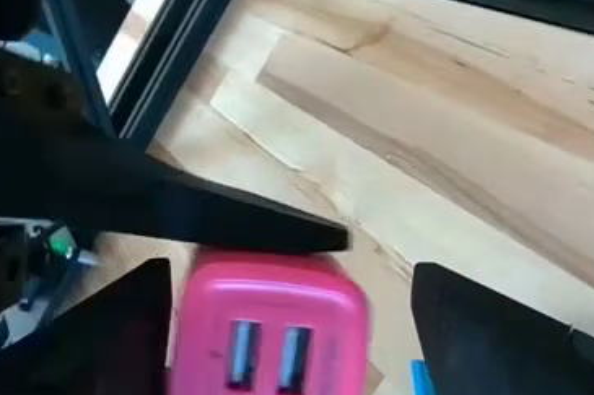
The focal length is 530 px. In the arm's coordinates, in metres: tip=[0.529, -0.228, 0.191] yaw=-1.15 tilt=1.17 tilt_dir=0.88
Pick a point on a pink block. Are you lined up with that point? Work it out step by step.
Pink block: pixel (272, 291)
Spot straight below the gripper: (301, 292)
Error right in the picture ≈ 0.011 m (measured parallel to the ground, though from here the point appears left of the landing spot)
Error up in the picture ≈ -0.010 m
Picture right, in the arm's axes = (cos(yaw), sin(yaw)) = (cos(-1.15), sin(-1.15)) = (0.408, -0.913)
Picture up, in the arm's axes = (-sin(yaw), cos(yaw)) = (0.913, 0.408)
Move = error right × picture right + error up × picture up = 0.011 × (0.408, -0.913) + (-0.010) × (0.913, 0.408) = (-0.005, -0.014) m
New position = tip + move = (0.529, -0.228) + (-0.005, -0.014) = (0.524, -0.242) m
Length of the move = √((-0.005)² + (-0.014)²) = 0.015 m
Lined up (within 0.02 m)? 0.015 < 0.02, so yes
